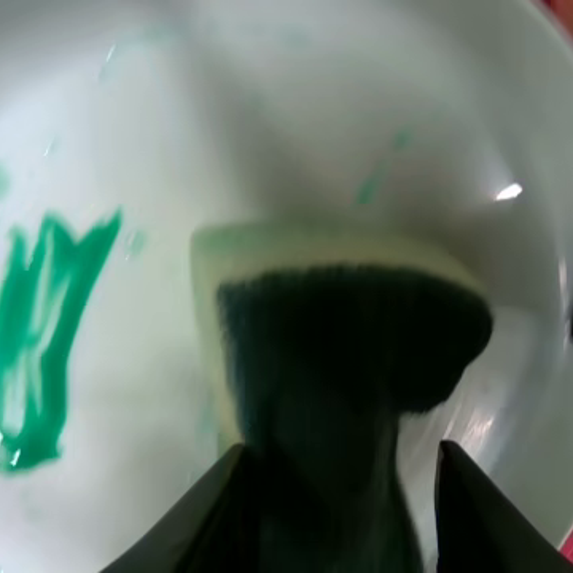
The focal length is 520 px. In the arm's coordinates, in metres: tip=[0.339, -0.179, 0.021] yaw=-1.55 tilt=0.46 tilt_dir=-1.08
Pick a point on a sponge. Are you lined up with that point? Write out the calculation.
Sponge: pixel (344, 317)
Spot straight below the gripper: (336, 462)
Offset right in the image ≈ 0.006 m
Offset up in the image ≈ 0.026 m
Image right, in the arm's axes = (cos(yaw), sin(yaw)) = (cos(-1.55), sin(-1.55)) = (0.021, -1.000)
Image up, in the arm's axes = (-sin(yaw), cos(yaw)) = (1.000, 0.021)
Move = offset right × image right + offset up × image up = 0.006 × (0.021, -1.000) + 0.026 × (1.000, 0.021) = (0.026, -0.005) m
Target = tip + move = (0.339, -0.179) + (0.026, -0.005) = (0.365, -0.184) m
Distance to move = √(0.026² + (-0.005)²) = 0.026 m
Lined up (within 0.02 m)? 0.026 ≥ 0.02, so no
